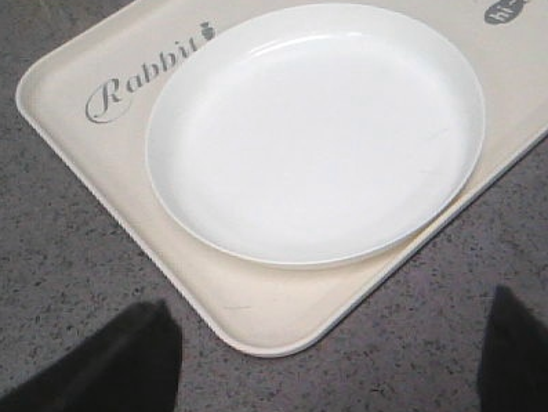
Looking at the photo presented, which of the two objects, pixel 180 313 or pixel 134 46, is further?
pixel 134 46

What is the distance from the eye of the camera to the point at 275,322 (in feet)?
1.051

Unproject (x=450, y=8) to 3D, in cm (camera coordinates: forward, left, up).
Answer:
(42.1, -11.2, 12.5)

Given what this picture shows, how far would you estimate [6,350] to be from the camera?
343mm

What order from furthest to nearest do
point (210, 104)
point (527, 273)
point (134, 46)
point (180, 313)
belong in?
point (134, 46)
point (210, 104)
point (180, 313)
point (527, 273)

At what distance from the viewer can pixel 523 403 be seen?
0.097 m

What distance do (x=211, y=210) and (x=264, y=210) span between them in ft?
0.092

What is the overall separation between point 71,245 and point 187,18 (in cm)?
17.9

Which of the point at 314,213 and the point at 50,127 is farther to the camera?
the point at 50,127

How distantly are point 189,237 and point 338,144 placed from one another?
95 millimetres

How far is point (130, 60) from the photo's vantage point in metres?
0.446

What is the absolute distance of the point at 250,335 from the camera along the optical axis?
1.044 feet

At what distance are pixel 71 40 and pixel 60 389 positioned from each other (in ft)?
1.388

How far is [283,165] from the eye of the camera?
0.369 metres

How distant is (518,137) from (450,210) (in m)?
0.065

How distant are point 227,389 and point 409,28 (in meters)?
0.228

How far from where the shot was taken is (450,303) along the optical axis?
312 millimetres

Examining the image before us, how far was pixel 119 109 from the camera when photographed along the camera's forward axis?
422 mm

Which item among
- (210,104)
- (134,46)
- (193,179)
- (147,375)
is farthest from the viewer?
(134,46)

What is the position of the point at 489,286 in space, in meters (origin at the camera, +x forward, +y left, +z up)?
(0.313, -0.101, -0.038)

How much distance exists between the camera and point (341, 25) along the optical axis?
1.350 feet

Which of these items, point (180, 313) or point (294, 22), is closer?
point (180, 313)

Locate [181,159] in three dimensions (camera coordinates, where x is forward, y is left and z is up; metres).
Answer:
(0.382, 0.051, 0.026)
